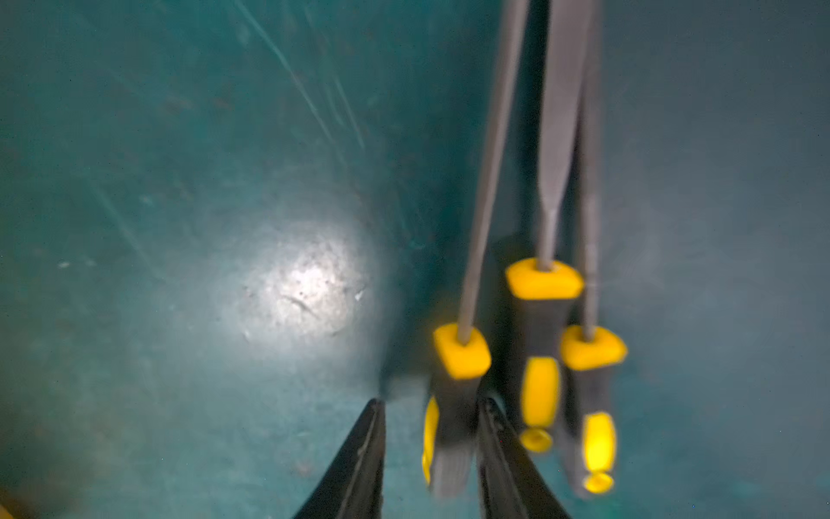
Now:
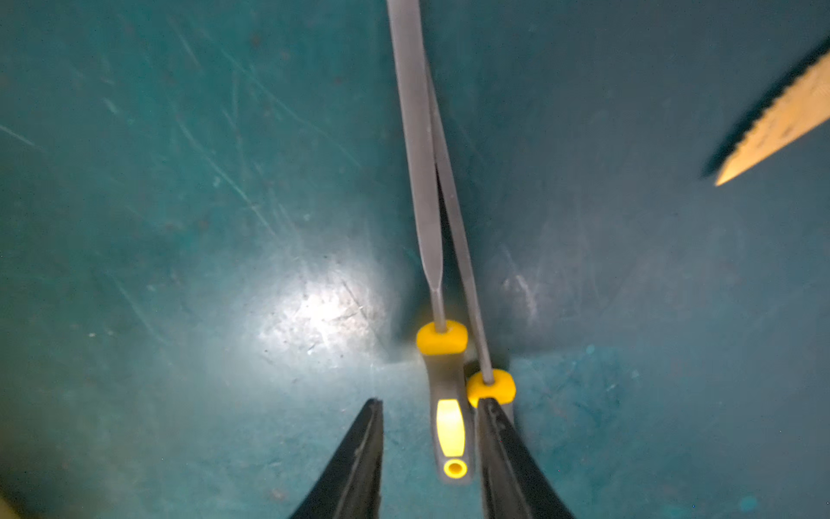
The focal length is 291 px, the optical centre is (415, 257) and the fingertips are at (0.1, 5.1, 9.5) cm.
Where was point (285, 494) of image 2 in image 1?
[312, 468]
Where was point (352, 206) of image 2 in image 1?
[436, 89]
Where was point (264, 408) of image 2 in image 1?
[293, 367]
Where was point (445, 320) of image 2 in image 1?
[550, 255]
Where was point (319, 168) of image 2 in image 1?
[398, 21]
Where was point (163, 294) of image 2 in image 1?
[163, 210]
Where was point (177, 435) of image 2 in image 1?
[182, 398]
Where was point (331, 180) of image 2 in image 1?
[412, 44]
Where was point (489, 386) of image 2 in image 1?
[589, 344]
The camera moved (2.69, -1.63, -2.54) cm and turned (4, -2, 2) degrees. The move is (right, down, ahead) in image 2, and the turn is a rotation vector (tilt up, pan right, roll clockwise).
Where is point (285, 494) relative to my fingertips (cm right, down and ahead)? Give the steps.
In image 1: (312, 468)
Lens distortion: small
Without the rotation = (312, 468) rotated by (-4, 2, -2) degrees = (326, 501)
Parallax in x = 326 - 285 = 41 px
Pixels from centre = 326 - 415 = -89 px
Depth = (focal length * move right - pixels from centre * move ahead) / parallax = (291 * 2.69 - (-89) * (-2.54)) / 41 = (782.79 - 226.06) / 41 = 556.73 / 41 = 13.6 cm
Right of the camera ~ -6.1 cm
Down from the camera ~ 10.3 cm
Offset = (right, down, depth) - fingertips = (-6.1, 10.3, 13.6) - (0.1, 5.1, 9.5) = (-6.2, 5.2, 4.1) cm
Between the fingers? no
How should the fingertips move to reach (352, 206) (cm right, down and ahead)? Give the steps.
In image 1: (436, 89)
Lens distortion: small
Without the rotation = (436, 89) rotated by (-4, 2, -2) degrees = (440, 114)
Parallax in y = 114 - 206 = -92 px
Pixels from centre = 114 - 257 = -143 px
Depth = (focal length * move down - pixels from centre * move ahead) / parallax = (291 * (-1.63) - (-143) * (-2.54)) / (-92) = (-474.33 - 363.22) / (-92) = -837.55 / (-92) = 9.1 cm
Right of the camera = (x - centre x) * depth / focal length = (352 - 415) * 9.1 / 291 = -2.0 cm
Down from the camera = (y - centre y) * depth / focal length = (206 - 257) * 9.1 / 291 = -1.6 cm
Offset = (right, down, depth) - fingertips = (-2.0, -1.6, 9.1) - (0.1, 5.1, 9.5) = (-2.1, -6.7, -0.4) cm
Between the fingers? no
